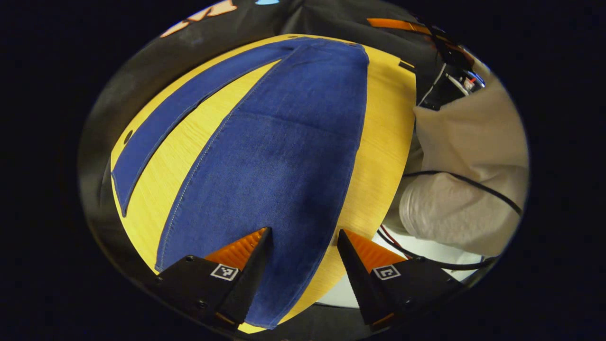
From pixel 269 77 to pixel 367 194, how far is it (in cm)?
28.7

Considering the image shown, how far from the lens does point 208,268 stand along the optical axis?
6.1 cm

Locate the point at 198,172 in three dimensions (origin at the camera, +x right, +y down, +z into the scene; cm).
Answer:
(-13.8, 0.2, 16.6)

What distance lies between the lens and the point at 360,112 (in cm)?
20.4

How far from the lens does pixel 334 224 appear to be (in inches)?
5.78

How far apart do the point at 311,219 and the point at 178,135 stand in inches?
10.40

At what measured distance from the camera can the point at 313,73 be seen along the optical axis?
0.244m

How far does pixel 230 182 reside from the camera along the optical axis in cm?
16.1

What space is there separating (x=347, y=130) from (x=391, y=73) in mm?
297

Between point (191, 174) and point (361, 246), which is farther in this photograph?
point (191, 174)

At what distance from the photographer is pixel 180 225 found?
0.453ft

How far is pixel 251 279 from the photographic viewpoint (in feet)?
0.234

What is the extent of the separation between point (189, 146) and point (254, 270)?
217 mm

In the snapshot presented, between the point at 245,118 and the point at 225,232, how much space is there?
175 mm

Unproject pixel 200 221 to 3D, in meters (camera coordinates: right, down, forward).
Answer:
(-0.122, 0.068, 0.142)

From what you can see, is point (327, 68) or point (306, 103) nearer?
point (306, 103)

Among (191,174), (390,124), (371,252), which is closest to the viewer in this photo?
(371,252)

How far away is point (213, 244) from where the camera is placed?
132mm

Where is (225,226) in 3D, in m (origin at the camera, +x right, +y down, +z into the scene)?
(-0.086, 0.070, 0.141)

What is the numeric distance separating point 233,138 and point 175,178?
0.378 ft

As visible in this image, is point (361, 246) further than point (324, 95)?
No

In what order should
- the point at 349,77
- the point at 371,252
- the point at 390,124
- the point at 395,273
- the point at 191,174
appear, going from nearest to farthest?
the point at 395,273, the point at 371,252, the point at 191,174, the point at 390,124, the point at 349,77

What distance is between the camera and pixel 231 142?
0.182 meters
